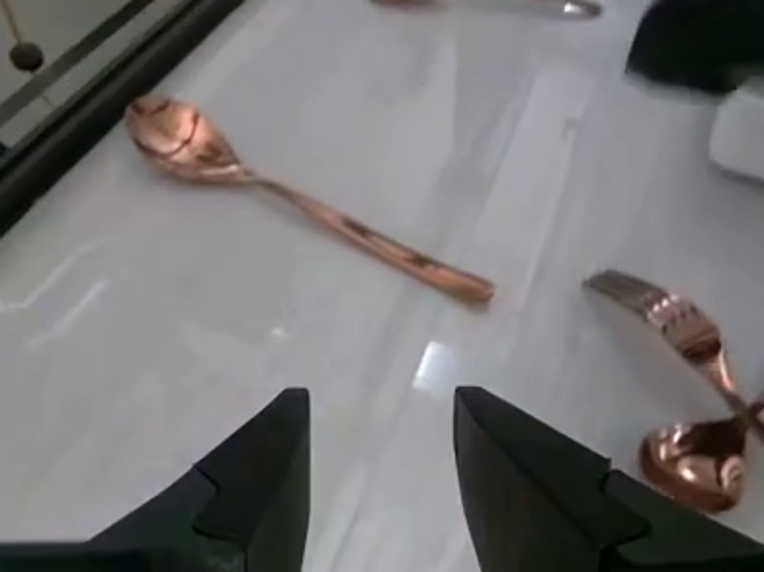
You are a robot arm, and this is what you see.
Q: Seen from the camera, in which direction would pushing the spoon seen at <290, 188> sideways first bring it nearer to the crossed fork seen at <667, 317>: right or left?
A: right
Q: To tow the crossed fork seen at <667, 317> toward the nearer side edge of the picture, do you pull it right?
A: yes
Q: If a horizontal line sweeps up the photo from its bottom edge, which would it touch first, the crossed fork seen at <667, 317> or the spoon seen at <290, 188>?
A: the crossed fork
